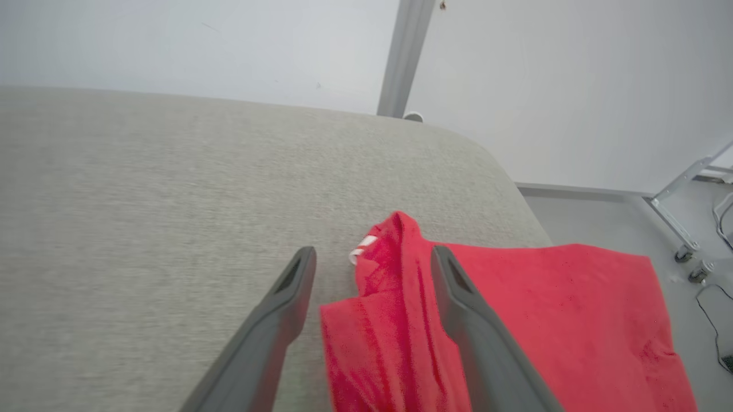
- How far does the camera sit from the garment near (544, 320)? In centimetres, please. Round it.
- Depth: 16 centimetres.
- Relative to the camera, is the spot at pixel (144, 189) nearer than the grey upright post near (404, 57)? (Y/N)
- Y.
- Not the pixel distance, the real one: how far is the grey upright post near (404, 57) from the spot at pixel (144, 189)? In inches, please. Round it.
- About 16 inches, straight-line.
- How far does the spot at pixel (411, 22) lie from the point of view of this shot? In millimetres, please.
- It's roughly 408 millimetres from the lens.
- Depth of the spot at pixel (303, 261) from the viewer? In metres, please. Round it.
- Looks like 0.10 metres.
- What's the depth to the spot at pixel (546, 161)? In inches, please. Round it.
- The camera is 31 inches from the spot at pixel (546, 161).
